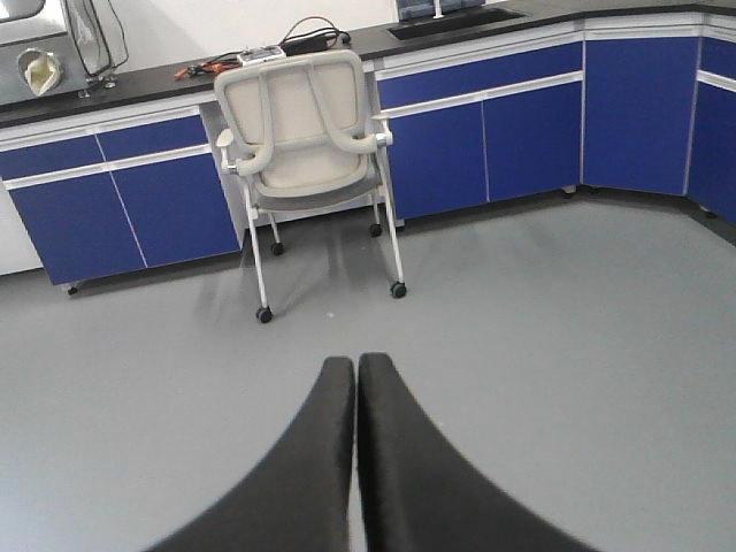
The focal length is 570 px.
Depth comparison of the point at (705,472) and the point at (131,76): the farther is the point at (131,76).
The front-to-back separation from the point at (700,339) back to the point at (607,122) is sixty-two centimetres.
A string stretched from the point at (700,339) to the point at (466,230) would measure ninety-five centimetres.
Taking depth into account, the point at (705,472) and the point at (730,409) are twenty-one centimetres apart.
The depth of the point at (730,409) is one hundred thirty-two centimetres.
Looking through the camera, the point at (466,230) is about two hundred thirty centimetres away.
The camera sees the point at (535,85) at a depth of two hundred fourteen centimetres.
